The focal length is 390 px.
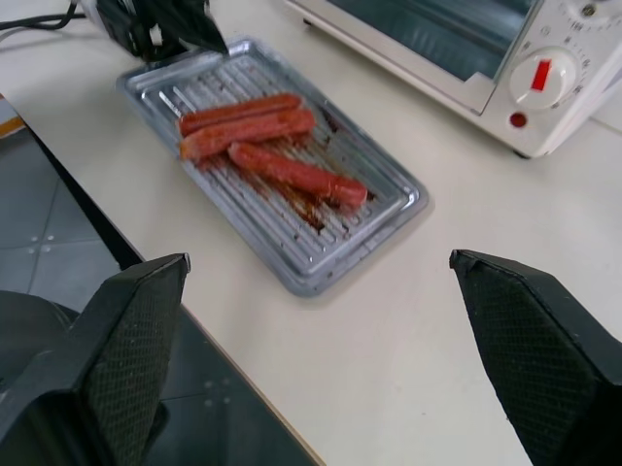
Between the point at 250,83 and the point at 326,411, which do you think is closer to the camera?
the point at 326,411

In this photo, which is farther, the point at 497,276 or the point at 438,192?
the point at 438,192

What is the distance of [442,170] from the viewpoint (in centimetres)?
32.4

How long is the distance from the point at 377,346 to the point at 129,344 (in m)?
0.19

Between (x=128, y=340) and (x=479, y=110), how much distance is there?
34.0 cm

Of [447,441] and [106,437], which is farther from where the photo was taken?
[447,441]

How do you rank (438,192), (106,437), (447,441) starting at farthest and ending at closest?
(438,192)
(447,441)
(106,437)

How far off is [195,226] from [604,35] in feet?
1.00

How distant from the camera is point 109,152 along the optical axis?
326 millimetres

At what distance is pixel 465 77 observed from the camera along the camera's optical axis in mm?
322

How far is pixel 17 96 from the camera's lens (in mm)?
360

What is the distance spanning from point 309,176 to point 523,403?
0.23 m

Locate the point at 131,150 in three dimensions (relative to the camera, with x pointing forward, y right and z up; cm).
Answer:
(32.9, -15.0, 7.1)

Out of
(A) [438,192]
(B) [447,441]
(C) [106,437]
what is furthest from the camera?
(A) [438,192]

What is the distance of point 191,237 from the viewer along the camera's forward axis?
0.28 m

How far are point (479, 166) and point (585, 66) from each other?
0.324 feet

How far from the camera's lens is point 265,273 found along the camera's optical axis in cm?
26.2

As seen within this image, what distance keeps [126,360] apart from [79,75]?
1.360 feet

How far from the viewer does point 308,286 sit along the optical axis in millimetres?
254

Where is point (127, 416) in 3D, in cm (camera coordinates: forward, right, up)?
(6.6, -3.1, -3.2)

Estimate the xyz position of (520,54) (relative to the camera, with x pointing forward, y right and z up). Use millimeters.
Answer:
(287, 162, 135)

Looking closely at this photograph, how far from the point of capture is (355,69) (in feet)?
1.32

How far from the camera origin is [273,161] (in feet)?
0.94
